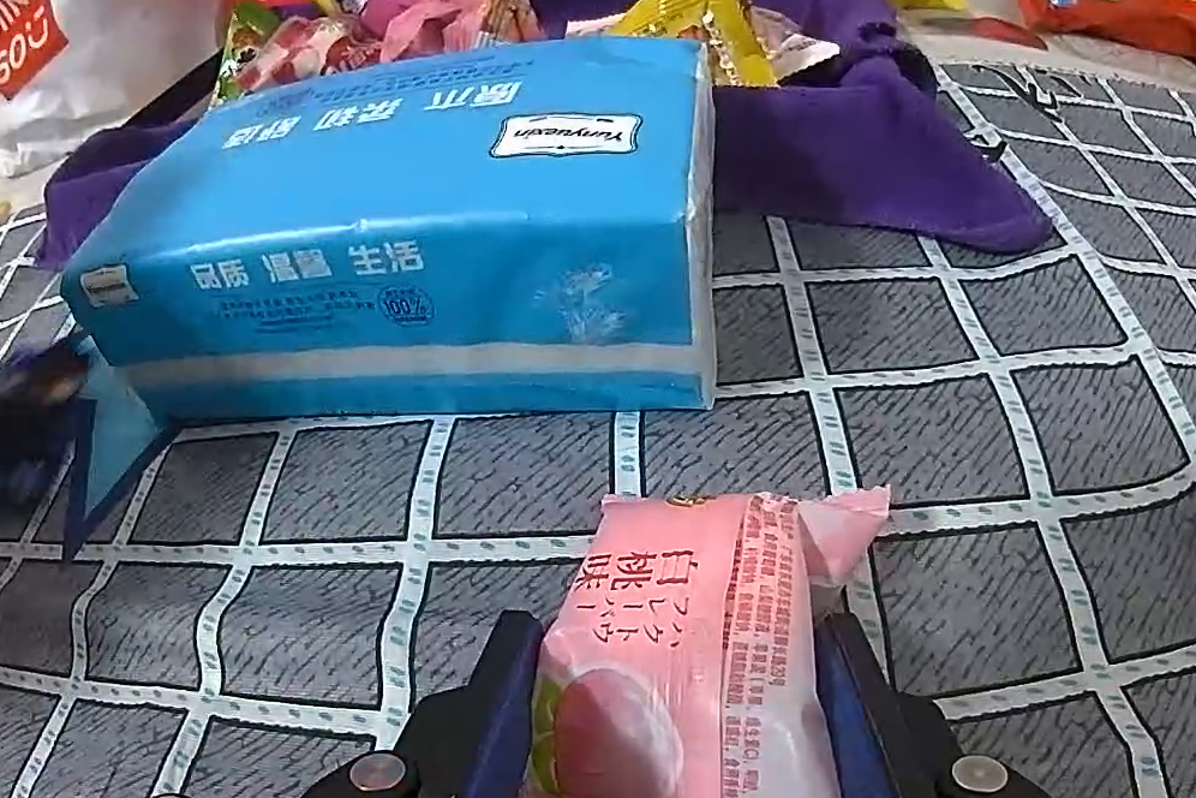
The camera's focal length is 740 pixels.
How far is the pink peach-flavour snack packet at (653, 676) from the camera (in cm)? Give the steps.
Actual size ≈ 4.0 cm
Endpoints: (538, 666), (816, 692)
Size in pixels = sqrt((816 - 538)^2 + (692 - 666)^2) = 279 px
Distance = focal length * actual size / size in pixels = 740 * 4.0 / 279 = 10.6 cm
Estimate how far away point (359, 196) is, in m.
0.125
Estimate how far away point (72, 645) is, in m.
0.124
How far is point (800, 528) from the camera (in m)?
0.114
